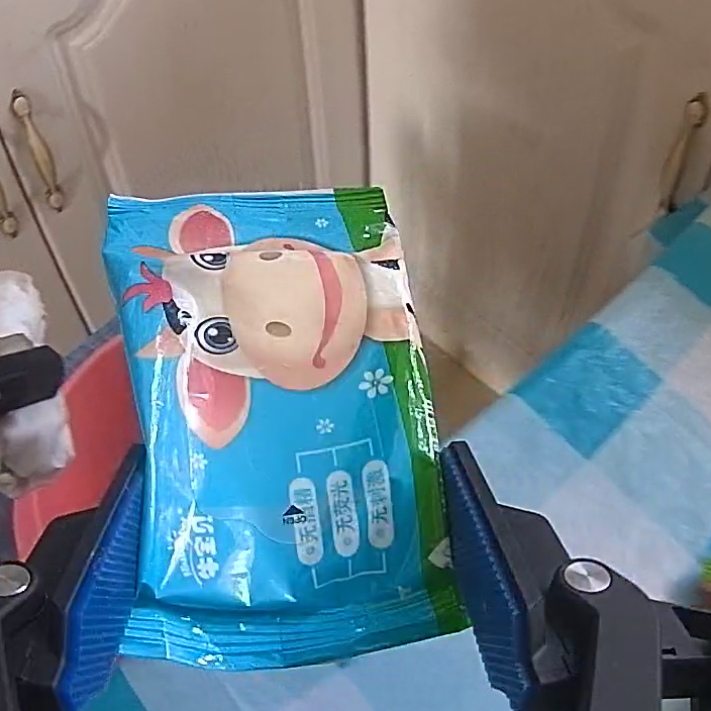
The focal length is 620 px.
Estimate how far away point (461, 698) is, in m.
0.153
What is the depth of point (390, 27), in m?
0.630
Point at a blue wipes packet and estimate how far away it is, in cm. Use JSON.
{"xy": [293, 537], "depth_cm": 10.7}
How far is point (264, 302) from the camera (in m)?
0.133
